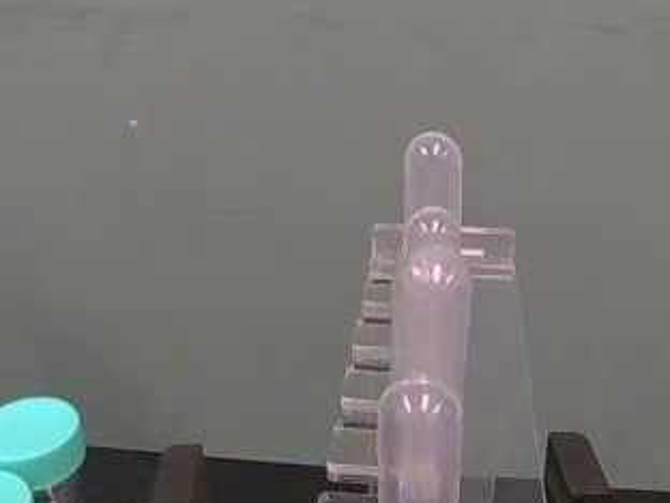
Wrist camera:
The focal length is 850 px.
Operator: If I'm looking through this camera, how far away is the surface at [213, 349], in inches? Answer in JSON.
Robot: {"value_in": 34.6}
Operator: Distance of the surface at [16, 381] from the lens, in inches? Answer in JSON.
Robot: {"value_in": 36.8}
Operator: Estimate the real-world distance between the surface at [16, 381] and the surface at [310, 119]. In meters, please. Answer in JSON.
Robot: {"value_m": 0.455}
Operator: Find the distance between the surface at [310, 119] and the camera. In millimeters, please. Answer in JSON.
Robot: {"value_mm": 745}
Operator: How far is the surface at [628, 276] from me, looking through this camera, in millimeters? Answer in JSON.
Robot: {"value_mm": 776}
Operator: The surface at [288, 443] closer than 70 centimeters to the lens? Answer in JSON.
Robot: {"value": false}
